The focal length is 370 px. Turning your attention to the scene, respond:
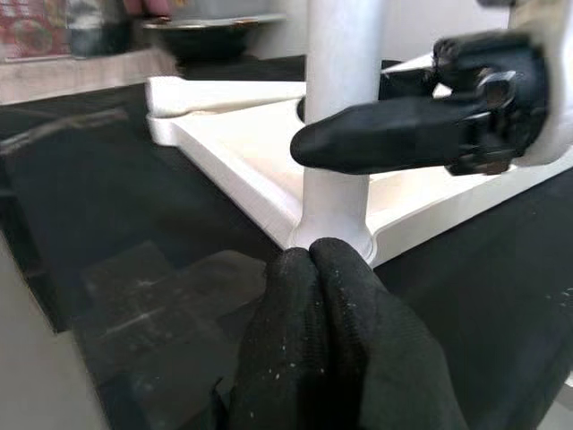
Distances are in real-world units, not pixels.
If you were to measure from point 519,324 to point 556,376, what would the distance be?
2.9 centimetres

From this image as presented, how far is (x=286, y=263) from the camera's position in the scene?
0.08 m

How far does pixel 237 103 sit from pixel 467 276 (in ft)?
1.01

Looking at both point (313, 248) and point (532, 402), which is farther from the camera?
point (532, 402)

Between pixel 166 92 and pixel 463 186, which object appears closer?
pixel 463 186

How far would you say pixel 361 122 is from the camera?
128 mm

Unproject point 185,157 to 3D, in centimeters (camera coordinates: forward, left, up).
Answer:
(38.3, 11.5, 6.6)

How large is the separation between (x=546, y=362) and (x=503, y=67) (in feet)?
0.48

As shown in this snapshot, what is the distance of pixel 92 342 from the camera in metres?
0.19

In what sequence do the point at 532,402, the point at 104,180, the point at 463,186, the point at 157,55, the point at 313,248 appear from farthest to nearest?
the point at 157,55
the point at 104,180
the point at 463,186
the point at 532,402
the point at 313,248

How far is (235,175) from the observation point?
0.955ft

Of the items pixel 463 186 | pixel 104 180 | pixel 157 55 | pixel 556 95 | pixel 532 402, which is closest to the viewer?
pixel 556 95

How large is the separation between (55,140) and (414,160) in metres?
0.44

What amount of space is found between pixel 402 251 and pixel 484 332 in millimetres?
70

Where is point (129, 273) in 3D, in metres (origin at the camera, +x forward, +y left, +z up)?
(0.230, 0.105, -0.034)

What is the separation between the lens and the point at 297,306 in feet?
0.22

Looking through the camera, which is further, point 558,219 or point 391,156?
point 558,219

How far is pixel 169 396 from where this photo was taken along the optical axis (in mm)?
161

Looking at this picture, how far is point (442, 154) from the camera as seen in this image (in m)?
0.13

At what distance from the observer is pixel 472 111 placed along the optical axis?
0.408ft

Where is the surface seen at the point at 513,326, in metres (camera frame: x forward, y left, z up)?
(0.198, -0.118, -0.057)

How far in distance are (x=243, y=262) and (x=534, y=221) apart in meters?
0.23

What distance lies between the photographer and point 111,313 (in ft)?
0.67
